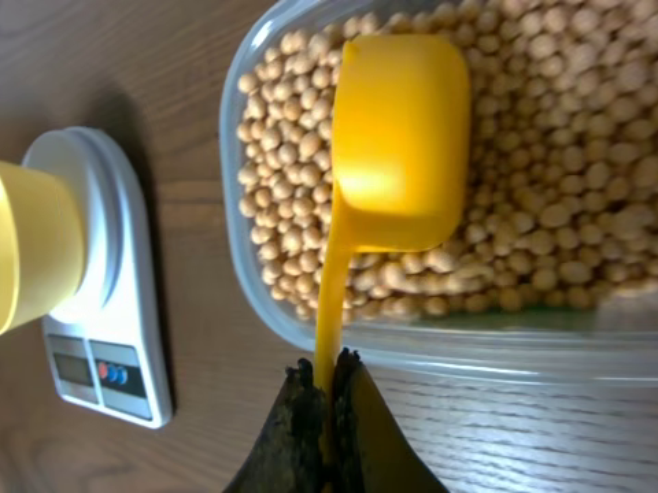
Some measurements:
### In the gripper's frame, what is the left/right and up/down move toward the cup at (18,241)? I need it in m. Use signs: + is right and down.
[-0.171, 0.033]

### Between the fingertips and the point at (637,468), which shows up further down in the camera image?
the point at (637,468)

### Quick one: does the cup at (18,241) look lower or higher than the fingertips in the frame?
higher

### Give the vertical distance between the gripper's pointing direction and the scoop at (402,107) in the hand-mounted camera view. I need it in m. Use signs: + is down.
-0.056

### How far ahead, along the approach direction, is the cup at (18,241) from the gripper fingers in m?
0.159

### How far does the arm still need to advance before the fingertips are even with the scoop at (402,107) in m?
0.042

